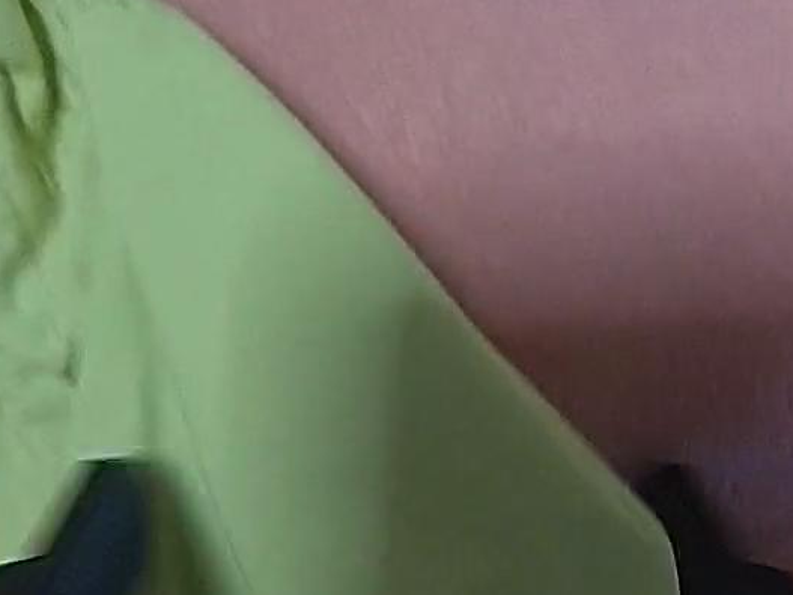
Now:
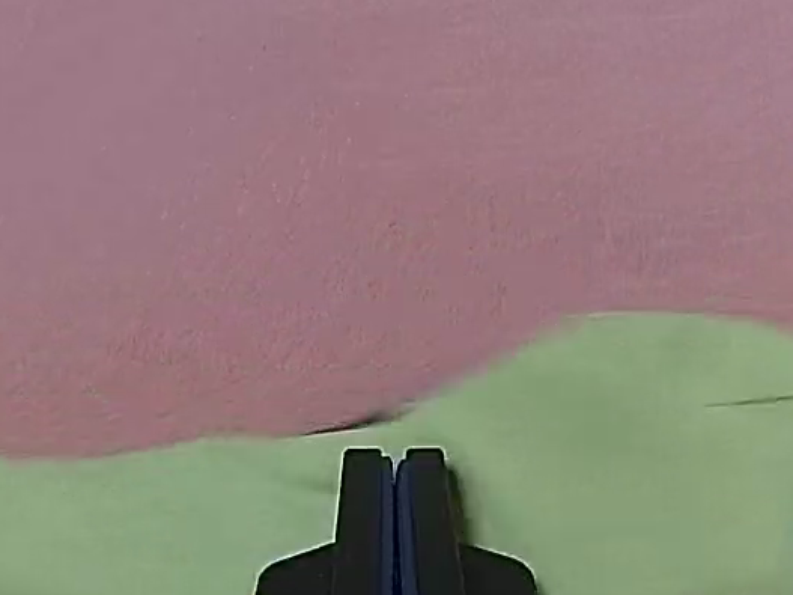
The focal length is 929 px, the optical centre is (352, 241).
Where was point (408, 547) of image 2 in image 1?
on the gripper
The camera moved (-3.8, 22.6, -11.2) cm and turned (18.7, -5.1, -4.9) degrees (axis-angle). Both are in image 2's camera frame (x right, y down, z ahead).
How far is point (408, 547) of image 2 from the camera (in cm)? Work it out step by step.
In image 1: it moves with the camera, so can't triangulate
Estimated depth ≈ 10.7 cm
